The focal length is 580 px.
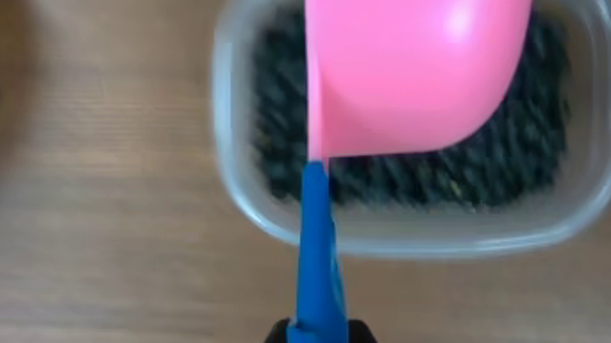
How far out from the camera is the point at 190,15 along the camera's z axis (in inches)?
11.50

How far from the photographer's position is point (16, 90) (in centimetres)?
30.1

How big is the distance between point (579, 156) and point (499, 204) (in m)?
0.039

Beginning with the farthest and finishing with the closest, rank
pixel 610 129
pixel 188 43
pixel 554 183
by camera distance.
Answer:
pixel 188 43 > pixel 554 183 > pixel 610 129

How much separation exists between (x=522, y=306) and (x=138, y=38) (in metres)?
0.244

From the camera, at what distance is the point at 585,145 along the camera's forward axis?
23.7cm

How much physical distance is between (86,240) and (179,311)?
0.202ft

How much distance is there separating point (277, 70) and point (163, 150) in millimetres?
92

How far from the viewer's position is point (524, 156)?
9.78 inches

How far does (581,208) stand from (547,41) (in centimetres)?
7.2

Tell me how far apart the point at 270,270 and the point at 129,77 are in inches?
4.87

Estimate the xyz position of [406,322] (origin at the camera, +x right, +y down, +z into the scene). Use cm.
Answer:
(5.4, 7.9, 31.0)

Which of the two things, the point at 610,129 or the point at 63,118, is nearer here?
the point at 610,129

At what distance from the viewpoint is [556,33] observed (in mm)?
238

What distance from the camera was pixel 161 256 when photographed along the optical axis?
1.016 ft

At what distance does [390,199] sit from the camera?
9.95 inches

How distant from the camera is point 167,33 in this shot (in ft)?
0.964

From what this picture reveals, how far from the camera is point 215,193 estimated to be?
30.4cm

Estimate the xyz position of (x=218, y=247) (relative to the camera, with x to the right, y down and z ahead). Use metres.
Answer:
(-0.045, 0.039, 0.308)

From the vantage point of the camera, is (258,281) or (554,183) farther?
(258,281)

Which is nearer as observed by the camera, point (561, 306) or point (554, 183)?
point (554, 183)

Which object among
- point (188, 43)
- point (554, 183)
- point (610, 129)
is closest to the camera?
point (610, 129)

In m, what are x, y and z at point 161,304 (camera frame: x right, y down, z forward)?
(-0.076, 0.070, 0.313)
